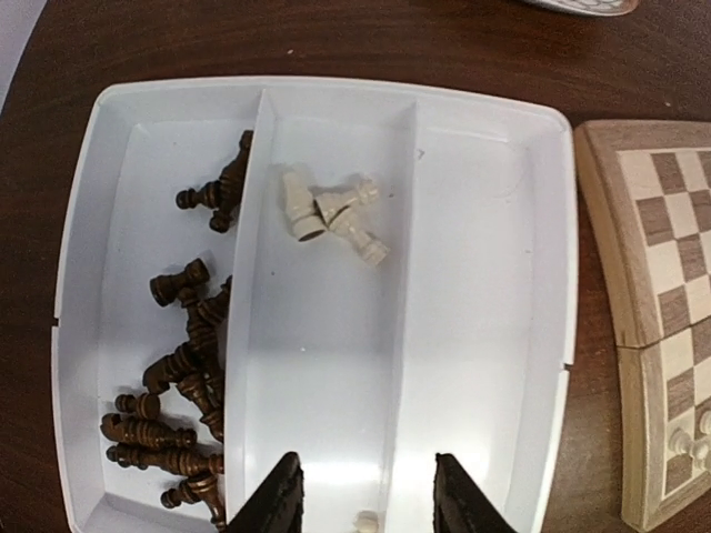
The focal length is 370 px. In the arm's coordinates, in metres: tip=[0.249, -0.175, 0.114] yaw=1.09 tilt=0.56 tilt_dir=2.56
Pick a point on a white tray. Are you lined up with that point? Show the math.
White tray: at (369, 371)
Where the gripper would land: (357, 400)
Gap right in the picture ≈ 0.006 m
Gap up in the picture ≈ 0.015 m
Picture right, in the arm's axes = (cos(yaw), sin(yaw)) = (cos(1.09), sin(1.09)) = (0.462, 0.887)
Picture up, in the arm's axes = (-sin(yaw), cos(yaw)) = (-0.887, 0.462)
Move = gap right × picture right + gap up × picture up = 0.006 × (0.462, 0.887) + 0.015 × (-0.887, 0.462) = (-0.011, 0.012) m
Goal = tip + move = (0.249, -0.175) + (-0.011, 0.012) = (0.238, -0.163) m
Distance to move = √((-0.011)² + 0.012²) = 0.016 m
Lined up (within 0.02 m)? 0.016 < 0.02, so yes
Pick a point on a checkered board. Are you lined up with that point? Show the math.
Checkered board: at (642, 171)
Where the gripper would land: (357, 400)
Gap right in the picture ≈ 0.182 m
Gap up in the picture ≈ 0.133 m
Picture right, in the arm's axes = (cos(yaw), sin(yaw)) = (cos(1.09), sin(1.09)) = (0.462, 0.887)
Picture up, in the arm's axes = (-sin(yaw), cos(yaw)) = (-0.887, 0.462)
Move = gap right × picture right + gap up × picture up = 0.182 × (0.462, 0.887) + 0.133 × (-0.887, 0.462) = (-0.034, 0.223) m
Goal = tip + move = (0.249, -0.175) + (-0.034, 0.223) = (0.215, 0.048) m
Distance to move = √((-0.034)² + 0.223²) = 0.226 m
Lined up (within 0.02 m)? 0.226 ≥ 0.02, so no
